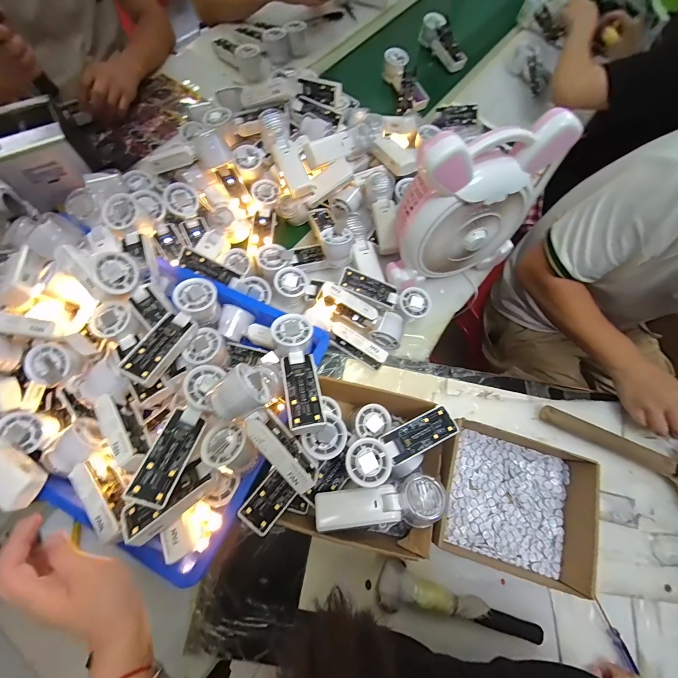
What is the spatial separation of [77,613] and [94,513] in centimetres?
11.9

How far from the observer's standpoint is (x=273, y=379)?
0.405 meters

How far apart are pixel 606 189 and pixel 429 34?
82.8 centimetres

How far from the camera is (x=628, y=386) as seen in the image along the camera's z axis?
524 millimetres

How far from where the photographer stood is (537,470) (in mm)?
487

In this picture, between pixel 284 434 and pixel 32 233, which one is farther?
pixel 32 233

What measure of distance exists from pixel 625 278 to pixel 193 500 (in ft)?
2.491

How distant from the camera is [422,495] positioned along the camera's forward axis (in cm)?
38.9

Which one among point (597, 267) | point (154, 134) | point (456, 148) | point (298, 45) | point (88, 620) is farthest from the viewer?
point (298, 45)

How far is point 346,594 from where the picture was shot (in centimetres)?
43.5

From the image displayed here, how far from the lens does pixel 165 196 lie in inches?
22.32

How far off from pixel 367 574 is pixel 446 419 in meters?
0.257

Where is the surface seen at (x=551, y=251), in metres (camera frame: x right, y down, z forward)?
(0.372, -0.154, 0.533)

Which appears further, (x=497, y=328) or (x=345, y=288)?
(x=497, y=328)

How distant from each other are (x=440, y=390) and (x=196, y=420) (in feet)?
1.283

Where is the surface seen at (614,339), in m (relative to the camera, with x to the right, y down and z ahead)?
(0.484, 0.001, 0.535)

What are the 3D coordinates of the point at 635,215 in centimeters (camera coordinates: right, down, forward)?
(42.3, -17.5, 43.4)

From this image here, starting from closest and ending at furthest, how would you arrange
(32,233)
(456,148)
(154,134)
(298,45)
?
1. (456,148)
2. (32,233)
3. (154,134)
4. (298,45)

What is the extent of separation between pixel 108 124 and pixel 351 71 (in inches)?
27.54

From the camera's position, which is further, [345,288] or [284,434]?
[345,288]

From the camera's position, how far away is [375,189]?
0.641 m

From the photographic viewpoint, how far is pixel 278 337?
1.390ft

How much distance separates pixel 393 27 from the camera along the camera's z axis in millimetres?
952
